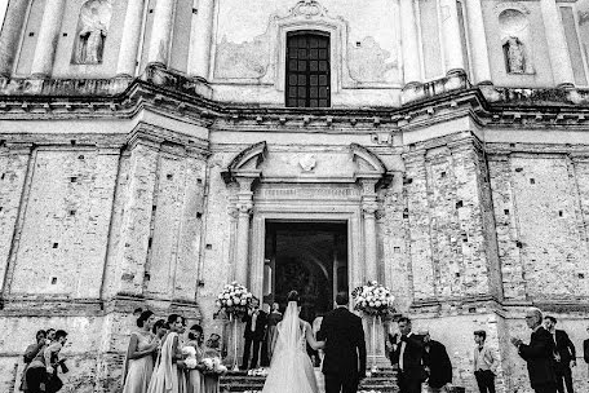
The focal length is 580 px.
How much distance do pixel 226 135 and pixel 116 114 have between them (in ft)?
9.93

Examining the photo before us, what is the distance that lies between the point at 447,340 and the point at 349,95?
738 cm

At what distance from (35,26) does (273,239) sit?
969 cm

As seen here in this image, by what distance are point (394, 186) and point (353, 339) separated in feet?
28.3

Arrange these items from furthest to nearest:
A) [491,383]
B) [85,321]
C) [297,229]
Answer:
[297,229], [85,321], [491,383]

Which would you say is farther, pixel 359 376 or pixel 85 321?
pixel 85 321

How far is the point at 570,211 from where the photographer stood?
15289 millimetres

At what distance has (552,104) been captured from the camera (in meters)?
16.3

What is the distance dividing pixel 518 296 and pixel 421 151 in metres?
4.43

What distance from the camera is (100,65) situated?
1683 cm

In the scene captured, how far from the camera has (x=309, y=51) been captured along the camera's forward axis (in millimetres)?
17840

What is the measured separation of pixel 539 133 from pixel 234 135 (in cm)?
855

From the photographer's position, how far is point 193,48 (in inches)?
669

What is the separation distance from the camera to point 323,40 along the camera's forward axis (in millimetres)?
17951

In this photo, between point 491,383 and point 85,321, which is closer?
point 491,383

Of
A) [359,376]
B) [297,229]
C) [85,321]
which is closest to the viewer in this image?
[359,376]

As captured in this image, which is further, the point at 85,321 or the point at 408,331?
the point at 85,321

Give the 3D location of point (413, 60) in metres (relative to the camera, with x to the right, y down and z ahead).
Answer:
(3.61, -4.14, 17.12)

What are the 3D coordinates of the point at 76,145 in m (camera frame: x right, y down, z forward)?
(-5.86, -1.40, 15.51)

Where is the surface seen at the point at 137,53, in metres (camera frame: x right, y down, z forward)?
(-4.62, -4.22, 16.74)

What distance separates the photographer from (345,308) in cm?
799

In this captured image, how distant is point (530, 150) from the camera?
1578 cm

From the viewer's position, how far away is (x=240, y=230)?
601 inches
